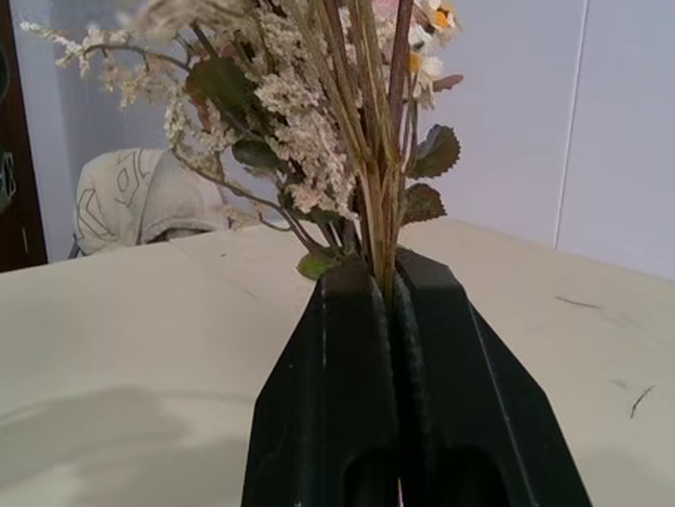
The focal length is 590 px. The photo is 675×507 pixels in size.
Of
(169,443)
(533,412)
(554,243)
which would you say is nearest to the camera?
(533,412)

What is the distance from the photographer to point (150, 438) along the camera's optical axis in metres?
0.39

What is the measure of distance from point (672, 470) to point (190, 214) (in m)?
0.90

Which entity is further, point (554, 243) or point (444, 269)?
point (554, 243)

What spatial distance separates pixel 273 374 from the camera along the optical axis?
0.227ft

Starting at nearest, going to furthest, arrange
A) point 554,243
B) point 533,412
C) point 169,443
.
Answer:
point 533,412 < point 169,443 < point 554,243

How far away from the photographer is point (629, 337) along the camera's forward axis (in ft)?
1.78

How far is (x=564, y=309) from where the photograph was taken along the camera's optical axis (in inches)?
23.74

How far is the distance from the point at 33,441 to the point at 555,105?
2.164 ft

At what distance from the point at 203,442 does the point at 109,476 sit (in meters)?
0.06

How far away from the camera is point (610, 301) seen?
24.45 inches

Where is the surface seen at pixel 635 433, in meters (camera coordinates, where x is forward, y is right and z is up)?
(0.403, 0.203, -0.123)

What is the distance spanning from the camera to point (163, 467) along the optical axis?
0.36 m

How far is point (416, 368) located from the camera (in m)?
0.07

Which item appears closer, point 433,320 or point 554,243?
point 433,320

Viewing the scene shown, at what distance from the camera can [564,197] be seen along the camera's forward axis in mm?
747

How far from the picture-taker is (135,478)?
0.35 m

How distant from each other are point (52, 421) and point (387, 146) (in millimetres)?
391

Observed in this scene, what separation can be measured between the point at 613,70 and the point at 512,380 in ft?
2.31

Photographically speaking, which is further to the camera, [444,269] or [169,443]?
[169,443]

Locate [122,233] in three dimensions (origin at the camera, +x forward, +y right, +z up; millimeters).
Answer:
(1138, -419, 40)

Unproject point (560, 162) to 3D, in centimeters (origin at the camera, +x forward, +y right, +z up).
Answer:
(74.0, 28.0, 11.5)
